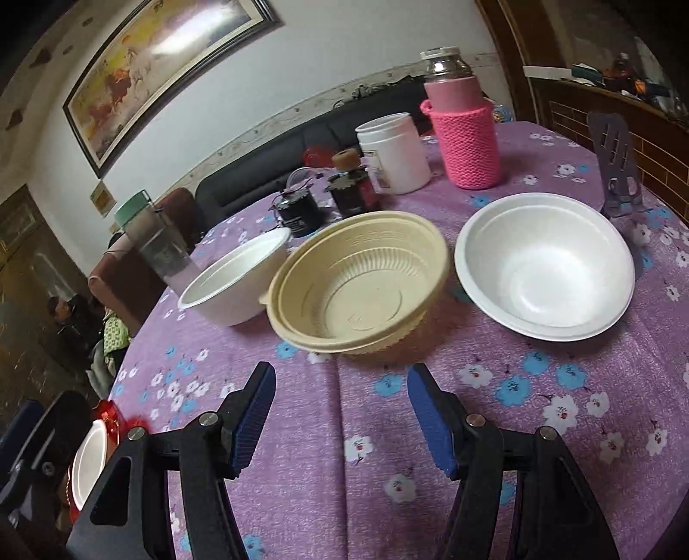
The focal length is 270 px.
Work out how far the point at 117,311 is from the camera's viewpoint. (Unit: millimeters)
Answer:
1039 mm
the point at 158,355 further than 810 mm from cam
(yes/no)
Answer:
no
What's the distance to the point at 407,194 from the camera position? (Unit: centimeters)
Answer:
34.2 cm
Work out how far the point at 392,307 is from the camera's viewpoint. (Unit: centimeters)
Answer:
21.5 cm
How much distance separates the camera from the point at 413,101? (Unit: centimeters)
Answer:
105.6 cm
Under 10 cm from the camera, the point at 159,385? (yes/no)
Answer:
no
